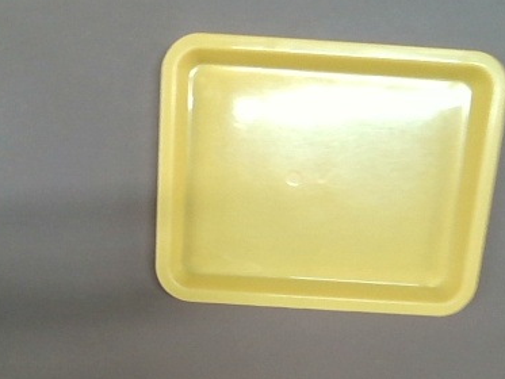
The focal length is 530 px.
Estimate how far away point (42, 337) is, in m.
0.58
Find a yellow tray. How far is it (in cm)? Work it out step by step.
Location: (329, 167)
Endpoints: (160, 165), (491, 185)
Span in the image = √((491 − 160)² + (185 − 165)²) = 332 px
Physical span ≈ 33.1 cm
Distance = focal length × physical span ÷ span in the image = 530 × 33.1 ÷ 332 = 52.8 cm
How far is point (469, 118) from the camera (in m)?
0.53
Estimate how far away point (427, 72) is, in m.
0.52
